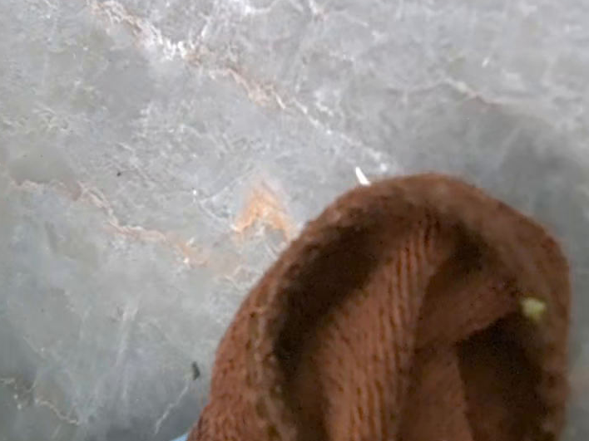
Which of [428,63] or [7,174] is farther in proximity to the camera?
[7,174]

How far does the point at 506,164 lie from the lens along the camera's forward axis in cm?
10.0

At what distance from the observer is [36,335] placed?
0.17m

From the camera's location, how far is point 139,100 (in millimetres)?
157

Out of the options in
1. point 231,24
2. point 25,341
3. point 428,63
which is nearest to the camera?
point 428,63

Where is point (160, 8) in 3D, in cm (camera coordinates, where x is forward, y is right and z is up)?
(15.7, -3.6, 5.4)

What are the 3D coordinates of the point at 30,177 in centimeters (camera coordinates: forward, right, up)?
(18.2, -8.5, 1.2)

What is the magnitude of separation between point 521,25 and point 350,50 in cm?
3.5

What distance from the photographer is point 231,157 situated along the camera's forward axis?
0.446 ft

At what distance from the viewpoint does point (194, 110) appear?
0.14 metres

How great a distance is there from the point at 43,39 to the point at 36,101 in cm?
1.9

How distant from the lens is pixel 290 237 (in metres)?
0.12

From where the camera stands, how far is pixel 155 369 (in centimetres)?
14.1

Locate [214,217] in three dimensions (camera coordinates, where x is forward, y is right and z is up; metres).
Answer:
(0.137, -0.019, 0.000)

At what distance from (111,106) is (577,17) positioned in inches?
4.75

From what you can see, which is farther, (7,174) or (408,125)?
(7,174)

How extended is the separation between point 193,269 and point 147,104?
0.152 ft

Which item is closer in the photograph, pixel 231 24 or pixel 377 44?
pixel 377 44

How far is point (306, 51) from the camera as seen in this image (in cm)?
12.7

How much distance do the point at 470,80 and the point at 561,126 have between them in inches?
0.74

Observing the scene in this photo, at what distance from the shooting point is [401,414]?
0.07 meters

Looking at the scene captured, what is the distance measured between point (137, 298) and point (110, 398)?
0.088ft

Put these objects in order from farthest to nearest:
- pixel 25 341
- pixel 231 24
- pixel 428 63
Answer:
pixel 25 341 > pixel 231 24 > pixel 428 63
